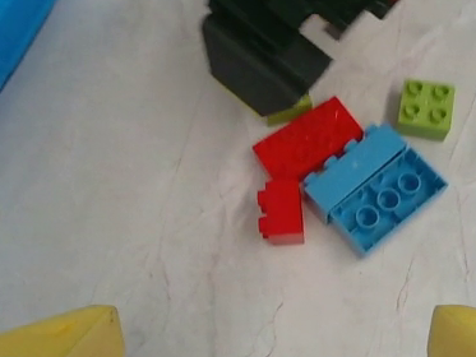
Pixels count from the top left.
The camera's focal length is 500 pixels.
Operator: If this photo were turned upside down, would the small red brick @ (281, 213) show up to the left or right of the blue brick @ (378, 196)? Format: JSON
Robot: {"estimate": "right"}
Operator: Which arrow key, left or right, moves a cursor on this image from the blue brick @ (378, 196) toward the small red brick @ (281, 213)? Format: JSON
Robot: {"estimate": "left"}
